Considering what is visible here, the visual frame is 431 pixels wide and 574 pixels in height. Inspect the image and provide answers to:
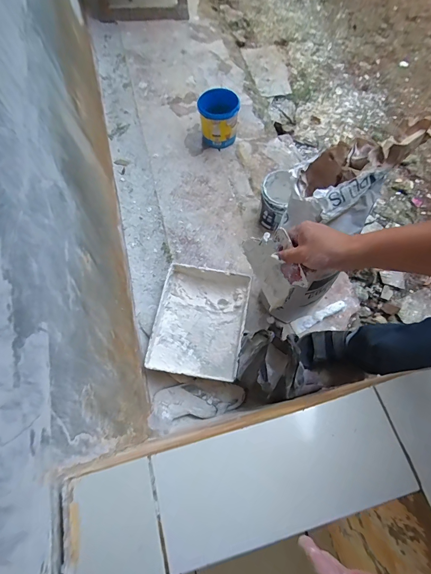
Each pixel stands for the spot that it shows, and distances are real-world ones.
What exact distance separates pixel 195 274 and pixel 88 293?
488mm

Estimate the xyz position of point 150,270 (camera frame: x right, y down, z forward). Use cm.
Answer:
(-23.9, -5.8, 113.5)

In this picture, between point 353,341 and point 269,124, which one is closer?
point 353,341

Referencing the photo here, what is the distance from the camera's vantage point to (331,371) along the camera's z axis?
990mm

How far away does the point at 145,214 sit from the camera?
1.225 meters

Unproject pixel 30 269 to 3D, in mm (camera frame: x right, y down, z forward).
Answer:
(-262, -25, 438)

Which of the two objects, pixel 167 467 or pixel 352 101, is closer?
pixel 167 467

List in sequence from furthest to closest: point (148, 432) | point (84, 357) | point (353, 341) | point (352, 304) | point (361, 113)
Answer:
point (361, 113)
point (352, 304)
point (353, 341)
point (148, 432)
point (84, 357)

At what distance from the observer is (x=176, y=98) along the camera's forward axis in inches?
58.71

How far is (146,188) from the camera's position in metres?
1.276

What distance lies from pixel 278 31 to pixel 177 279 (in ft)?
6.136

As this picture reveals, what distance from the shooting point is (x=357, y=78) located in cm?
174.2

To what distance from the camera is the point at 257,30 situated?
1.960 m

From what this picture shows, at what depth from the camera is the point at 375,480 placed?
36.1cm

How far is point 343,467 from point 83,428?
1.213 feet

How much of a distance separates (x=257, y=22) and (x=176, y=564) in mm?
2596

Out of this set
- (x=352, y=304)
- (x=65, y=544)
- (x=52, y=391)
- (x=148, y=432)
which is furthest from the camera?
(x=352, y=304)

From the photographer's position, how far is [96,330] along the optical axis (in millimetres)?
639

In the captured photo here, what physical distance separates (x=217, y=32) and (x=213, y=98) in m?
0.808

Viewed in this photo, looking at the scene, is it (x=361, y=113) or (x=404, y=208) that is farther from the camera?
(x=361, y=113)

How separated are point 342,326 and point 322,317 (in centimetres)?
8.1

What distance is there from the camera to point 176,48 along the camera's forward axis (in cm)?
165.7

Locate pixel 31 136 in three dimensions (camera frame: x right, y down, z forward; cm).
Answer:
(-33.6, -27.4, 56.8)
